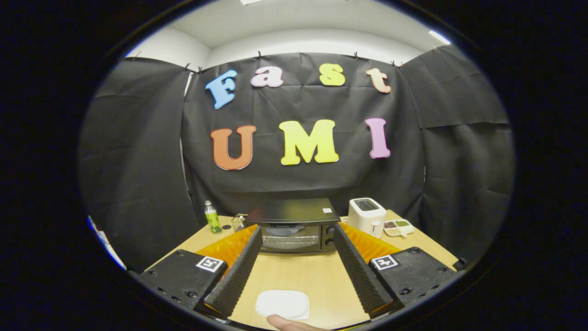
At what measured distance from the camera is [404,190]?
89.7cm

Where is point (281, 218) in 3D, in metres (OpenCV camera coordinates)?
(-0.053, 0.180, 0.480)

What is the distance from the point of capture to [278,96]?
2.941 ft

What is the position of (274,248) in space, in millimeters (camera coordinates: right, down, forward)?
(-86, 333, 492)

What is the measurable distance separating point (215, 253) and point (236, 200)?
884 millimetres

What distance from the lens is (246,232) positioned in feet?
0.423

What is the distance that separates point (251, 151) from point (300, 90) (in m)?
0.585

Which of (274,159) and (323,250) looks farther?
(274,159)

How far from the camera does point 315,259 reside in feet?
1.538

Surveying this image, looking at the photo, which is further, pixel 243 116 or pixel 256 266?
pixel 243 116

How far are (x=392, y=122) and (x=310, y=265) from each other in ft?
3.593

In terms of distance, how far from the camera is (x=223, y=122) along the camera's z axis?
2.958 feet

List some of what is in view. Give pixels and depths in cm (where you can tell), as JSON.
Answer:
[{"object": "wooden table", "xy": [303, 276], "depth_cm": 37.9}, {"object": "white pop-up toaster", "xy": [366, 216], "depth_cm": 50.6}, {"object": "black toaster oven", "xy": [294, 225], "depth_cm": 45.5}, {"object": "small glass", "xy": [237, 222]}, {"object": "green bottle", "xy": [212, 217], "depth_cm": 61.0}]

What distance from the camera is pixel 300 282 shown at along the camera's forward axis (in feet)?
1.144

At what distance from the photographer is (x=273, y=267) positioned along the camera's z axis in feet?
1.404

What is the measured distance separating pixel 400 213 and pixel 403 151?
0.533 meters

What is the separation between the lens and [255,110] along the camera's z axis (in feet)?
2.959

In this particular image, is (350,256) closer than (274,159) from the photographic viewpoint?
Yes
